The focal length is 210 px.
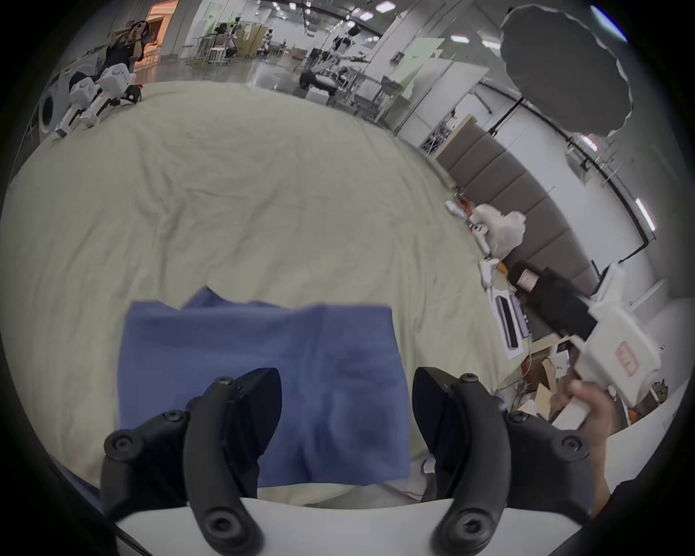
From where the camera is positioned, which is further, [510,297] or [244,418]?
[510,297]

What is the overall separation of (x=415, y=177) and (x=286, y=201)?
52.8 cm

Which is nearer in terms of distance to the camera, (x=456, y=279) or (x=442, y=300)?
(x=442, y=300)

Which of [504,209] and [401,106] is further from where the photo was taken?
[401,106]

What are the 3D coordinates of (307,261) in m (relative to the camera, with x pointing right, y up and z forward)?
(-0.049, 0.021, 0.246)

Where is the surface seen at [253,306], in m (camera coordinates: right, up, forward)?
(-0.092, -0.027, 0.185)

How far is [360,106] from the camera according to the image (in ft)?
10.833

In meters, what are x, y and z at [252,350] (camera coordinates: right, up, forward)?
(-0.086, -0.065, 0.164)

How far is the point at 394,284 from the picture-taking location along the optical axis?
0.991ft

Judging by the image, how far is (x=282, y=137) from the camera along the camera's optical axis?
374mm

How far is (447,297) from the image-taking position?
361 mm

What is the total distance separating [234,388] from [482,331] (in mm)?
464

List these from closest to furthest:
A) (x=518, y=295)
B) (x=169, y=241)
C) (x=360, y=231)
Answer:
(x=169, y=241)
(x=360, y=231)
(x=518, y=295)

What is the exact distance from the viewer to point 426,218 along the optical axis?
492mm

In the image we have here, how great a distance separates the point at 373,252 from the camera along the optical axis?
31.5cm

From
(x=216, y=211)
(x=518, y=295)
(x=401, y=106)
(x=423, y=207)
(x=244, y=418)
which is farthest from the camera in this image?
(x=401, y=106)

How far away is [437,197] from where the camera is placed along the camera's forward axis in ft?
2.082

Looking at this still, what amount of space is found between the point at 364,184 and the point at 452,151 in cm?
90.8

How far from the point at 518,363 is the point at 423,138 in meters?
2.822

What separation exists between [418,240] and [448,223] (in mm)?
240

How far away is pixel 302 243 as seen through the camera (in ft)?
0.839

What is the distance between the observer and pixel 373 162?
0.520m

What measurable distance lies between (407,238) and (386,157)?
15.20 inches
